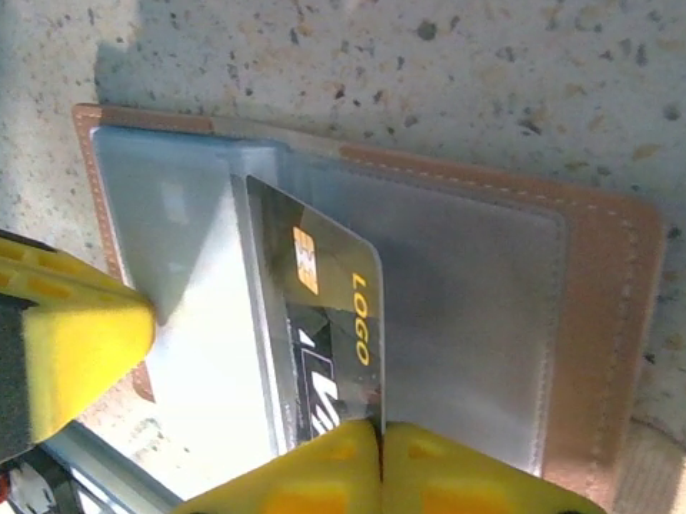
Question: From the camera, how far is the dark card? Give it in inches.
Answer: 4.4

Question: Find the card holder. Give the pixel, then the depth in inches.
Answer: [615, 283], 3.5 in

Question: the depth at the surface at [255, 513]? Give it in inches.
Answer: 2.7

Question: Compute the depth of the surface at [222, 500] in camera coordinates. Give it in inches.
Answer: 2.7

